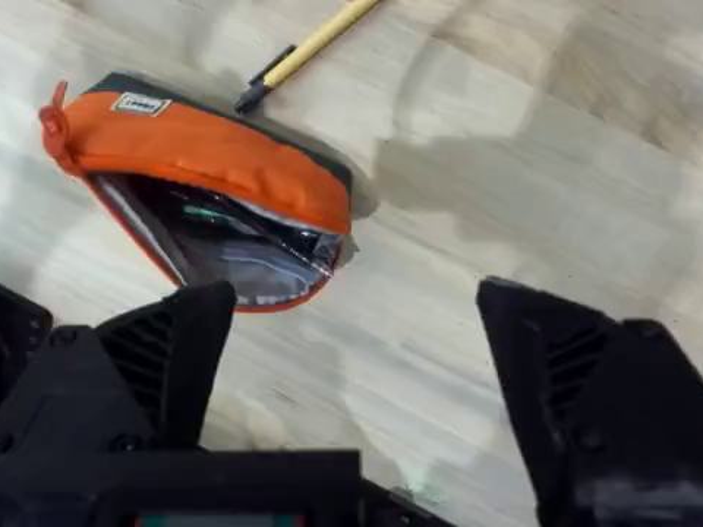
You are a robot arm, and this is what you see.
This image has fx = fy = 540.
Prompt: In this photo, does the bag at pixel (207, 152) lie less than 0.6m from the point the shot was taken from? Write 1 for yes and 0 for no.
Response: 1

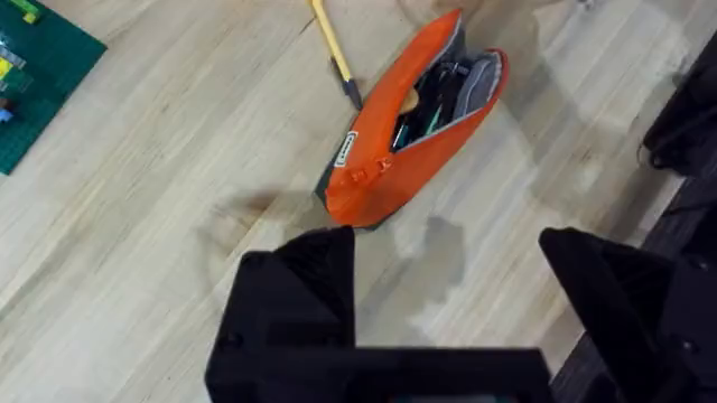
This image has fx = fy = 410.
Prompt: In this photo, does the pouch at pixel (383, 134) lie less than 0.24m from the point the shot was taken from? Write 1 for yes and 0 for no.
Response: 0

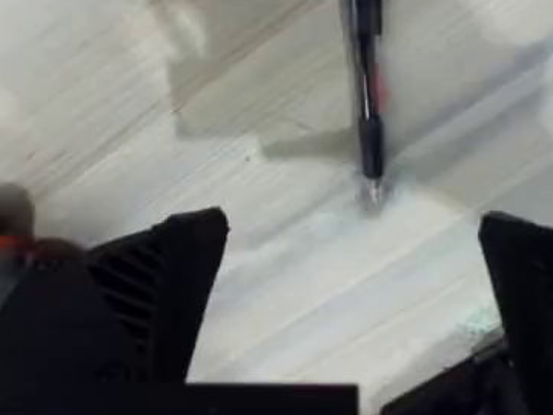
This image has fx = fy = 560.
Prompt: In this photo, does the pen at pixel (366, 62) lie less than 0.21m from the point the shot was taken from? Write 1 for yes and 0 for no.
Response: 0

